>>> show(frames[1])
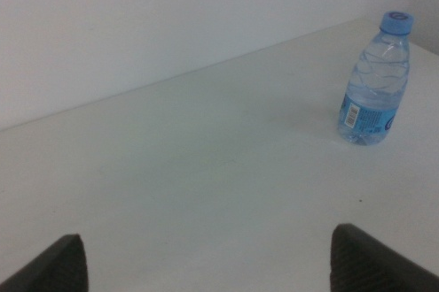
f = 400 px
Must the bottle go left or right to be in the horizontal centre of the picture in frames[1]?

left

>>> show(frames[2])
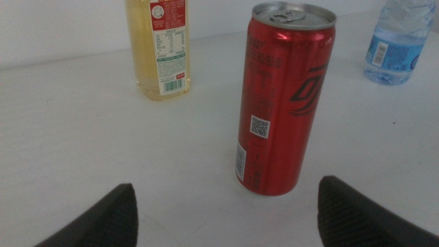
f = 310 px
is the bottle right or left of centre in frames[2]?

right

